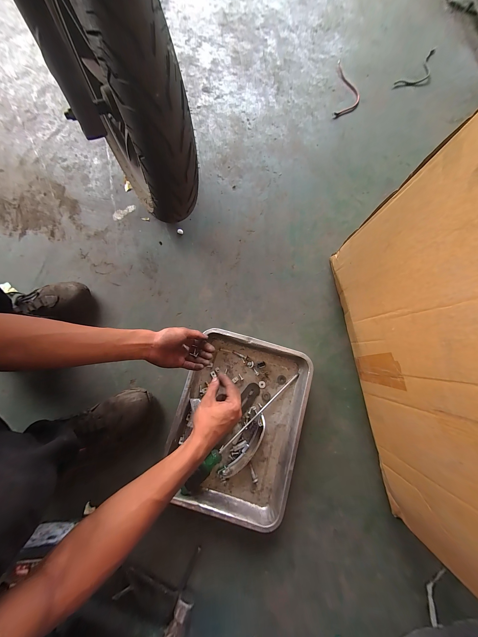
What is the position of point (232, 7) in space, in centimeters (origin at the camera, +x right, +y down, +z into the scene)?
(-2.4, -114.6, 75.7)

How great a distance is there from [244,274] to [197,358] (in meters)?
0.279

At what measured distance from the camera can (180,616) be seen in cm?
42.0

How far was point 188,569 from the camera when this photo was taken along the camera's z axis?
46.3 cm

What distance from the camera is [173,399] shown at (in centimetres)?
53.7

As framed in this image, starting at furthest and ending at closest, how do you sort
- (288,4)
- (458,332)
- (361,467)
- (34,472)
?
(288,4) > (361,467) > (458,332) > (34,472)

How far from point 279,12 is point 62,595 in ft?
5.364

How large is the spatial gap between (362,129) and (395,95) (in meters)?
0.200

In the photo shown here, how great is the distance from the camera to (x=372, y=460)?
1.702 feet

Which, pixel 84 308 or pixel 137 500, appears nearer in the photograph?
pixel 137 500

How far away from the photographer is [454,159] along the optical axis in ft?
0.891

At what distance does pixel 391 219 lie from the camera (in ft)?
1.238

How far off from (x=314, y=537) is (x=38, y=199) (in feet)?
3.777

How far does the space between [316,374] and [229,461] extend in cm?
30.9

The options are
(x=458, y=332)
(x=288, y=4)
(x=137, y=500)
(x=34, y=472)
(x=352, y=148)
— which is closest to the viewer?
(x=34, y=472)

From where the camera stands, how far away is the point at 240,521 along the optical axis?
1.454 feet

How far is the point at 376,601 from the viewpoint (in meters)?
0.467

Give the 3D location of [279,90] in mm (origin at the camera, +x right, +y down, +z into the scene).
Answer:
(141, -800, 722)

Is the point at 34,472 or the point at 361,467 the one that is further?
the point at 361,467

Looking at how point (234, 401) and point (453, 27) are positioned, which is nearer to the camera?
point (234, 401)

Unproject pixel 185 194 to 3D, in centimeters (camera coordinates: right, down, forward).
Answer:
(-10.1, -23.6, 39.1)

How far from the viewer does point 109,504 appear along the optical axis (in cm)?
31.6

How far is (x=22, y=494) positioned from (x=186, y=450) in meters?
0.208
